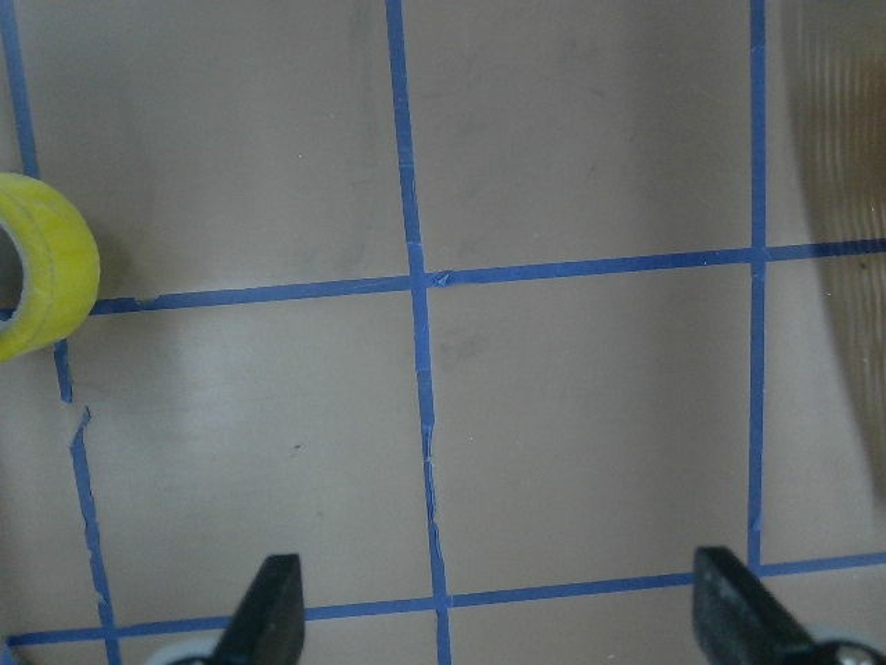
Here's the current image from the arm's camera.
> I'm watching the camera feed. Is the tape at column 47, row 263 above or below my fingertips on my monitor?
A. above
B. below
A. above
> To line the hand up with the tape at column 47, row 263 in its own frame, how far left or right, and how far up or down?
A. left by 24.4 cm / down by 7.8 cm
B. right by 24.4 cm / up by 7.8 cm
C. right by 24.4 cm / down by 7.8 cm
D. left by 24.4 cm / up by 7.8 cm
D. left by 24.4 cm / up by 7.8 cm
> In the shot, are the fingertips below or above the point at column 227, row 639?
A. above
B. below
A. above
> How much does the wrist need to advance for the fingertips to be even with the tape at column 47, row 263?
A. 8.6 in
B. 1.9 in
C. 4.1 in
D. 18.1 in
A. 8.6 in
